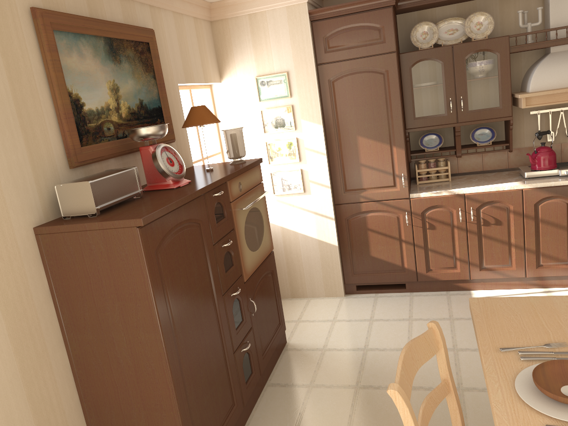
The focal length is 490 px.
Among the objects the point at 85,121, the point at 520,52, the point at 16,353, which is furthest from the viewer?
the point at 520,52

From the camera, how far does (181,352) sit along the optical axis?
2103mm

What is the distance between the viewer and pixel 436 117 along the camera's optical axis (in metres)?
3.94

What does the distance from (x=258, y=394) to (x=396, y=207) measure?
71.7 inches

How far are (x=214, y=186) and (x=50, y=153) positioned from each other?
0.76 m

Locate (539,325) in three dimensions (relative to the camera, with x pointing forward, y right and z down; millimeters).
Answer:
(1781, 927, 409)

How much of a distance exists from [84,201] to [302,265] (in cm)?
246

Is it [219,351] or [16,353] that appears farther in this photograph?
[219,351]

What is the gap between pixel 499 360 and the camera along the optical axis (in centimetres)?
161

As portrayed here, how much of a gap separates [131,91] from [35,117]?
734 mm

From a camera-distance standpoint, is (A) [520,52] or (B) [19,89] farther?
(A) [520,52]

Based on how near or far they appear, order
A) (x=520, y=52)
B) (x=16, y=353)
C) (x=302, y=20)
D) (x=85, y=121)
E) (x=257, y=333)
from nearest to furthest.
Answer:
(x=16, y=353) < (x=85, y=121) < (x=257, y=333) < (x=302, y=20) < (x=520, y=52)

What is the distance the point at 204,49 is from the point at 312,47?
2.67 ft

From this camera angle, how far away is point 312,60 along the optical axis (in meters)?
3.76

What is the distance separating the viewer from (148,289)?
1918 mm

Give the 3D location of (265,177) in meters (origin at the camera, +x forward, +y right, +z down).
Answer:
(4.10, -0.15, -0.30)

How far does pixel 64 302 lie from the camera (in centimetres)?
205

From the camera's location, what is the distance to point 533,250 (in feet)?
12.2

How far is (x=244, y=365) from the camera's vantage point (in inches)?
109

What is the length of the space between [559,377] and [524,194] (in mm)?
2463

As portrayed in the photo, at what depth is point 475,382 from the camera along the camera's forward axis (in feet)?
9.12

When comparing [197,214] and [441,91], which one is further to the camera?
[441,91]

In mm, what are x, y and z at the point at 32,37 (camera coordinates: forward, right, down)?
(2069, -1058, -738)
